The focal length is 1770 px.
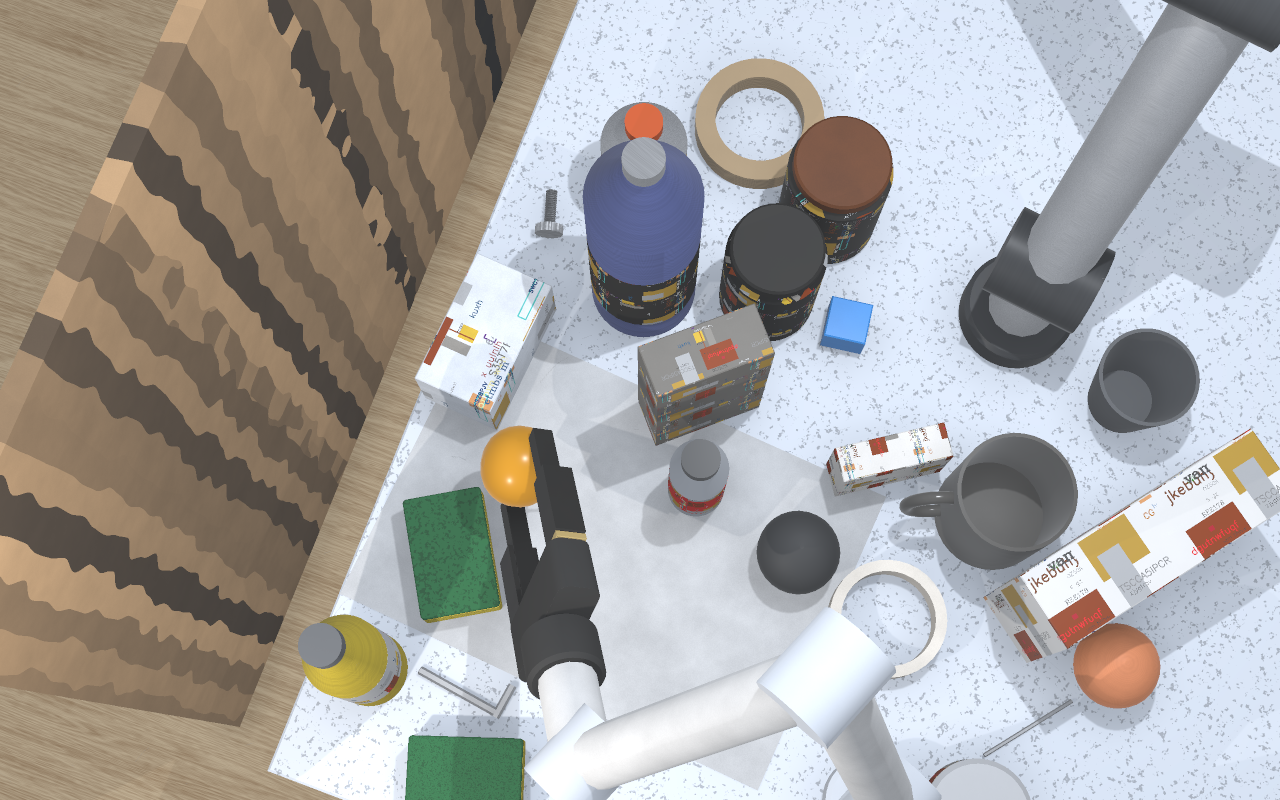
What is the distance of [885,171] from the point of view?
137.2 centimetres

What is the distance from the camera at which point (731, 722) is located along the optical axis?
3.375 ft

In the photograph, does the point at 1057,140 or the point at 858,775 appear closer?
the point at 858,775

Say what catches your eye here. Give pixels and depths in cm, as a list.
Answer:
- jar (840, 181): 137.0 cm
- hex key (469, 696): 141.8 cm

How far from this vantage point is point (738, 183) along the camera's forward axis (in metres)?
1.51

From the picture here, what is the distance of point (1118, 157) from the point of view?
3.910ft

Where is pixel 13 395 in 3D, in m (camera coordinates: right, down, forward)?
(-0.445, -0.003, 1.256)

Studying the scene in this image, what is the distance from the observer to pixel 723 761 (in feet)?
4.63

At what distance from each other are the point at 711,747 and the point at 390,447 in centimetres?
130.9

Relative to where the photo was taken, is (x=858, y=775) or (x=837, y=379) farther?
(x=837, y=379)

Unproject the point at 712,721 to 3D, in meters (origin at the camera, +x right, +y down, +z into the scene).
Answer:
(0.043, 0.189, 1.039)

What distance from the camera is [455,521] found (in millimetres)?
1421

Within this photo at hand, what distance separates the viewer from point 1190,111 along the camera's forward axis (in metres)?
1.14

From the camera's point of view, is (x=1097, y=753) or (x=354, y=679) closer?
(x=354, y=679)

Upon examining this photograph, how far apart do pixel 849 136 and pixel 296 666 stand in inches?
46.57

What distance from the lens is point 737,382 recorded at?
1.34 m

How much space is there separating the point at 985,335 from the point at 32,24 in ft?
5.12

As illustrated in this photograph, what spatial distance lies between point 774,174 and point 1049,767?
1.759 ft
